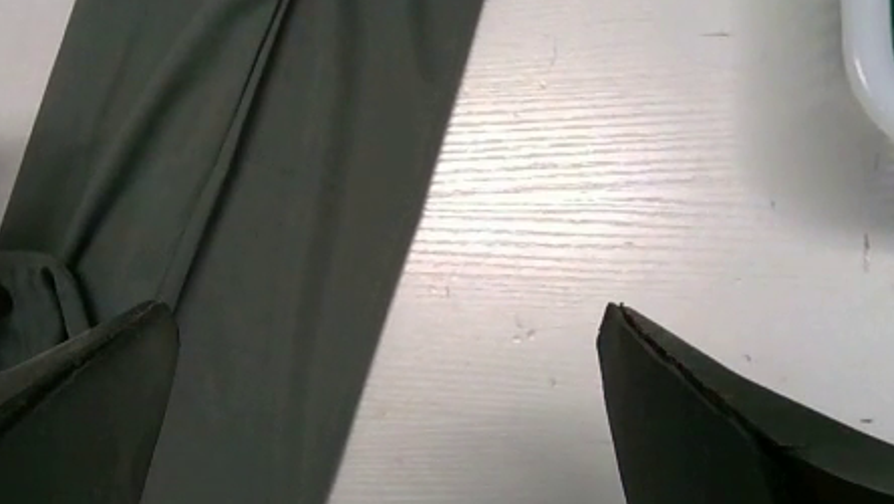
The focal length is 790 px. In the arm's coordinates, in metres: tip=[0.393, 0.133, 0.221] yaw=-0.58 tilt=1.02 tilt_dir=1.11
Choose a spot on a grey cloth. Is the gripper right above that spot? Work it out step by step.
Grey cloth: at (238, 140)
Spot straight below the gripper: (492, 329)
Gap right in the image ≈ -0.120 m
Gap up in the image ≈ 0.089 m
Image right, in the arm's axes = (cos(yaw), sin(yaw)) = (cos(-0.58), sin(-0.58)) = (0.836, -0.548)
Image up, in the arm's axes = (-sin(yaw), cos(yaw)) = (0.548, 0.836)
Move = gap right * image right + gap up * image up = -0.120 * (0.836, -0.548) + 0.089 * (0.548, 0.836) = (-0.052, 0.140) m
Target = tip + move = (0.393, 0.133) + (-0.052, 0.140) = (0.341, 0.273) m
Length of the move = sqrt((-0.052)^2 + 0.140^2) = 0.149 m
Lined up (within 0.02 m)? 0.149 >= 0.02, so no
